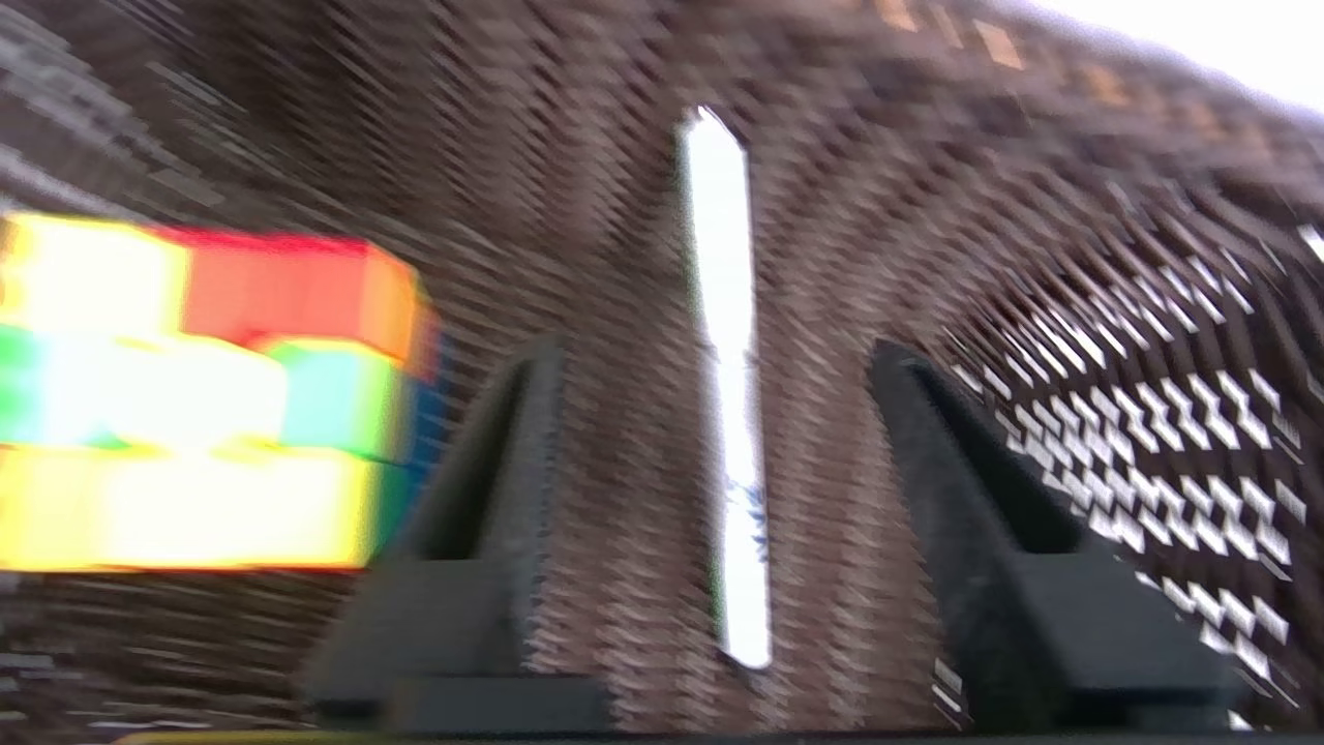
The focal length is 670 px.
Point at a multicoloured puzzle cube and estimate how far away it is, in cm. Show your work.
Pixel: (197, 397)
Edge pixels: (217, 232), (217, 569)
Span in the image = 569 − 232 = 337 px
Physical span ≈ 5.9 cm
Depth = focal length × physical span / span in the image = 670 × 5.9 / 337 = 11.7 cm
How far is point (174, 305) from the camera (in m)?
0.113
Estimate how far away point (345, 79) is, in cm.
14.3
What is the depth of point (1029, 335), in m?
0.193
